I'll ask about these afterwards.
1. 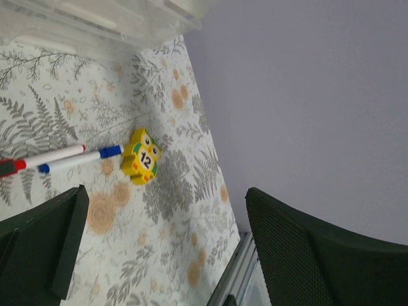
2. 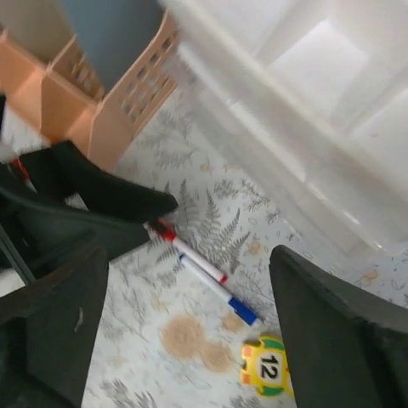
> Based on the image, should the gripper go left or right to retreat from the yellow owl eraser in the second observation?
left
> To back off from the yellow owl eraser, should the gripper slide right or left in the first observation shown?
right
